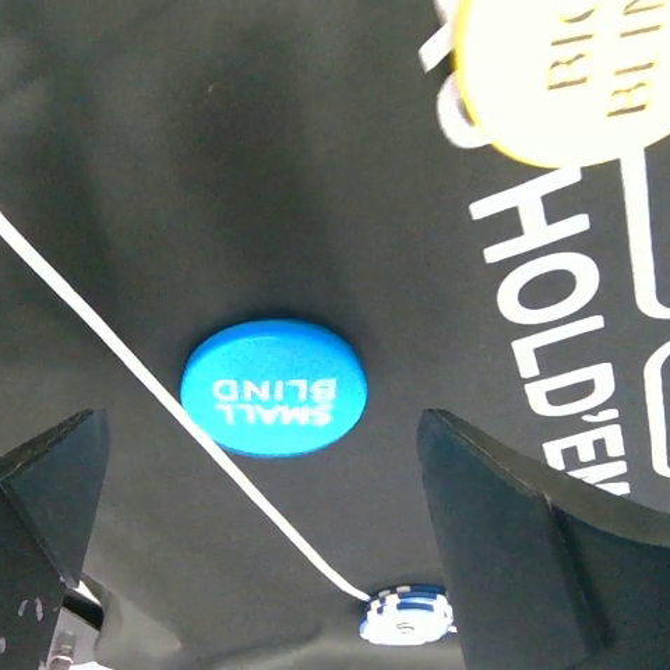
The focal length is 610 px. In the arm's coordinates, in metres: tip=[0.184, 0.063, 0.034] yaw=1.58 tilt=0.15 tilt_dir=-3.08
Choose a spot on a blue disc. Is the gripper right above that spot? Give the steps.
Blue disc: pixel (275, 383)
Spot straight below the gripper: (262, 380)
Offset right in the picture ~ 0.003 m
Offset up in the picture ~ -0.001 m
Picture right, in the arm's axes = (cos(yaw), sin(yaw)) = (cos(1.58), sin(1.58)) = (-0.009, 1.000)
Picture up, in the arm's axes = (-sin(yaw), cos(yaw)) = (-1.000, -0.009)
Move = offset right * picture right + offset up * picture up = 0.003 * (-0.009, 1.000) + (-0.001) * (-1.000, -0.009) = (0.001, 0.003) m
New position = tip + move = (0.184, 0.063) + (0.001, 0.003) = (0.185, 0.066) m
Length of the move = sqrt(0.001**2 + 0.003**2) = 0.003 m
Lined up (within 0.02 m)? 0.003 < 0.02, so yes
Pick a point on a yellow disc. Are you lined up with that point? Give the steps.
Yellow disc: pixel (588, 76)
Spot straight below the gripper: (262, 380)
Offset right in the picture ~ 0.058 m
Offset up in the picture ~ 0.078 m
Picture right, in the arm's axes = (cos(yaw), sin(yaw)) = (cos(1.58), sin(1.58)) = (-0.009, 1.000)
Picture up, in the arm's axes = (-sin(yaw), cos(yaw)) = (-1.000, -0.009)
Move = offset right * picture right + offset up * picture up = 0.058 * (-0.009, 1.000) + 0.078 * (-1.000, -0.009) = (-0.079, 0.057) m
New position = tip + move = (0.184, 0.063) + (-0.079, 0.057) = (0.105, 0.120) m
Length of the move = sqrt((-0.079)**2 + 0.057**2) = 0.097 m
Lined up (within 0.02 m)? 0.097 >= 0.02, so no
